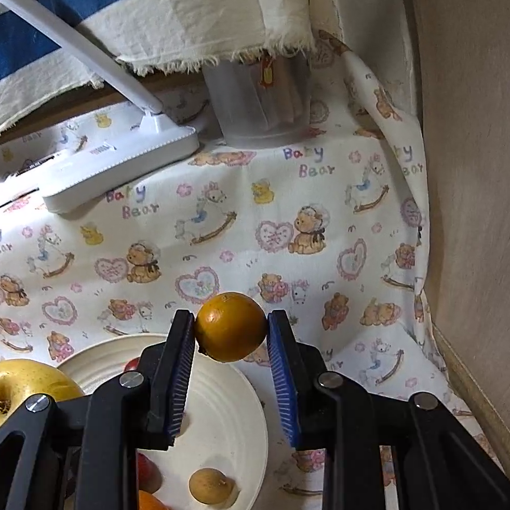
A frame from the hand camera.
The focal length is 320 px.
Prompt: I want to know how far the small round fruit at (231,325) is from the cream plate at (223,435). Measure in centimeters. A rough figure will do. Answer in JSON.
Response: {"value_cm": 12}

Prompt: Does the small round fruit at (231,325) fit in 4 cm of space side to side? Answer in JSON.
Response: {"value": true}

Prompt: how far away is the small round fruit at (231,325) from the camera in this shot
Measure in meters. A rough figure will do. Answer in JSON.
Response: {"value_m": 0.11}

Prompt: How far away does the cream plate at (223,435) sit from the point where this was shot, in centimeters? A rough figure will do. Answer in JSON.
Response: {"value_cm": 18}

